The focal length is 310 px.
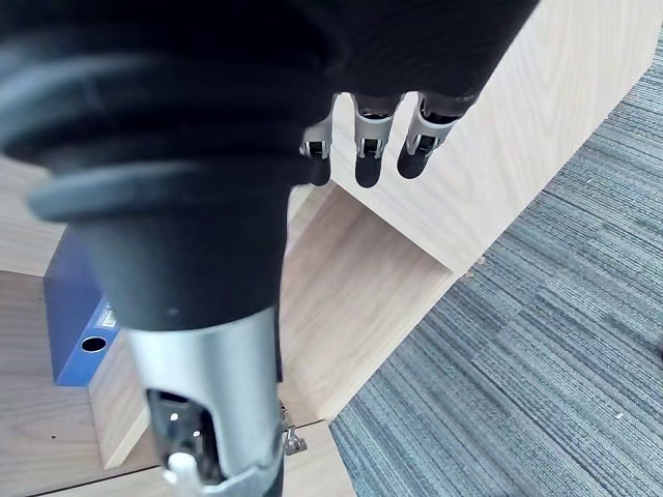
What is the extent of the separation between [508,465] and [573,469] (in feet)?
0.291

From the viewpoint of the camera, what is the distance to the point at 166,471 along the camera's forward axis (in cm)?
6.3

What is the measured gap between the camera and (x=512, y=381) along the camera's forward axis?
1.719 feet

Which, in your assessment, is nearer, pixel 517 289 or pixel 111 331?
pixel 111 331

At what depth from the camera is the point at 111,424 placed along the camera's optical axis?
1.138 feet

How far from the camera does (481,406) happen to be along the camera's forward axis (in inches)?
21.30

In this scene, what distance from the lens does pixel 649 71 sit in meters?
0.473

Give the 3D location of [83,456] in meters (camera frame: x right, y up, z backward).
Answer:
(-0.258, -0.212, -0.332)

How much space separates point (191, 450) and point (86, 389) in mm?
448

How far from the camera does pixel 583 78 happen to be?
0.377m

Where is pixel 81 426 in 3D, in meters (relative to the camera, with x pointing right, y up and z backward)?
(-0.277, -0.191, -0.354)

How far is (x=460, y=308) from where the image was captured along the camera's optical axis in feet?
1.974

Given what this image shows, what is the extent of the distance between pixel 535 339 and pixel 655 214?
0.258m

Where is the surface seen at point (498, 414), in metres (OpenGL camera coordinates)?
(0.298, -0.261, -0.523)

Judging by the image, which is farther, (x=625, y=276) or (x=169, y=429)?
(x=625, y=276)

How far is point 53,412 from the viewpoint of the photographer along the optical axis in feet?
1.137

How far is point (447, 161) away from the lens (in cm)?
32.7

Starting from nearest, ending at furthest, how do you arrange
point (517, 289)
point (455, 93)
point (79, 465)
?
point (455, 93) < point (79, 465) < point (517, 289)

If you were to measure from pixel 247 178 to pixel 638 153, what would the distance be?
703 mm

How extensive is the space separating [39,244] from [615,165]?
0.929 meters

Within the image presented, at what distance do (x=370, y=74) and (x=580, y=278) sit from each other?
602mm

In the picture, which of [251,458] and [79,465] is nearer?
[251,458]

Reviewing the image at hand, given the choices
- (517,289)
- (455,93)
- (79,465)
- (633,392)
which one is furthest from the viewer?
(517,289)
